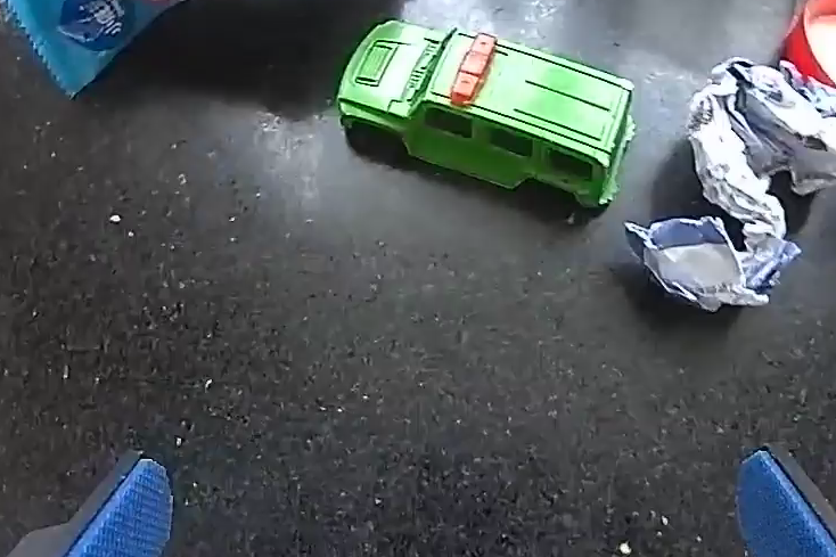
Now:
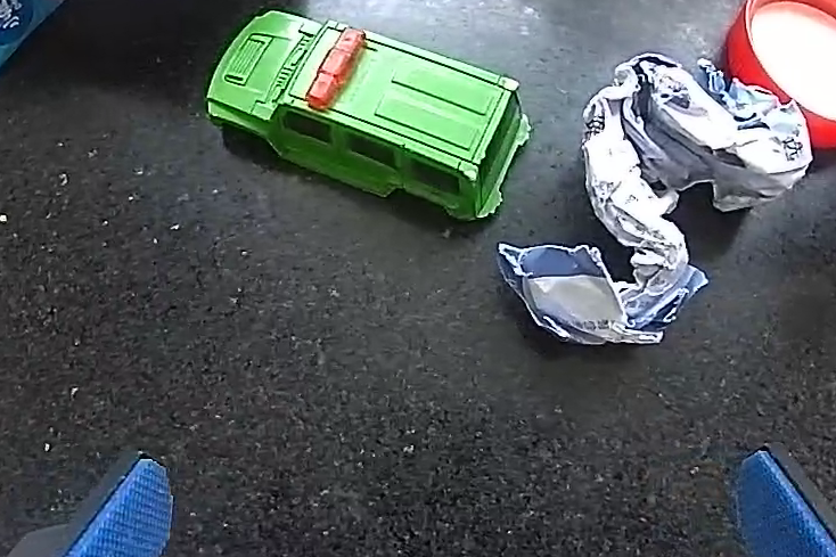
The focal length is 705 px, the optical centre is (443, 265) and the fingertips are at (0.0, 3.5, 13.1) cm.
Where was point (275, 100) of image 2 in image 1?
[412, 99]
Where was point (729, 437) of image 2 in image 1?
[821, 388]
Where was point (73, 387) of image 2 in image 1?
[207, 380]
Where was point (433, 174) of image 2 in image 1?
[568, 163]
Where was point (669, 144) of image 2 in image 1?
[759, 134]
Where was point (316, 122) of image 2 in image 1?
[457, 117]
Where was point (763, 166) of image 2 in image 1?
out of view
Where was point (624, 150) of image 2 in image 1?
[731, 137]
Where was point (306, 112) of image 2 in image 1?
[449, 108]
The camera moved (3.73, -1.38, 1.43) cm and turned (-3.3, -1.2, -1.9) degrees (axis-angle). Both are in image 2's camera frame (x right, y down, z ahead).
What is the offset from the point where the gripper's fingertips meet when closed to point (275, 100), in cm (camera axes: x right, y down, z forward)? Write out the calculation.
Same point in image 1: (412, 99)
Lens distortion: small
With the camera's turn undone = (412, 99) rotated by (3.3, 1.2, 1.9) degrees = (433, 55)
Shift in x = 433 - 275 = 158 px
Pixels from centre = 433 - 443 = -10 px
Depth = (focal length * move right - pixels from centre * move ahead) / shift = (705 * 3.73 - (-10) * 1.43) / 158 = (2629.65 - (-14.3)) / 158 = 2643.95 / 158 = 16.7 cm
Right of the camera: about -4.1 cm
Down from the camera: about -4.1 cm
From the fingertips = (right, down, depth) - fingertips = (-4.1, -4.1, 16.7) - (0.0, 3.5, 13.1) = (-4.1, -7.6, 3.6) cm
Between the fingers? no
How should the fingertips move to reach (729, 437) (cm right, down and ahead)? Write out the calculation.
Same point in image 1: (821, 388)
Lens distortion: too large to triangulate
Depth: about 15.4 cm
Right of the camera: about 6.8 cm
Down from the camera: about 4.1 cm
From the fingertips = (right, down, depth) - fingertips = (6.8, 4.1, 15.4) - (0.0, 3.5, 13.1) = (6.8, 0.6, 2.3) cm
Between the fingers? no
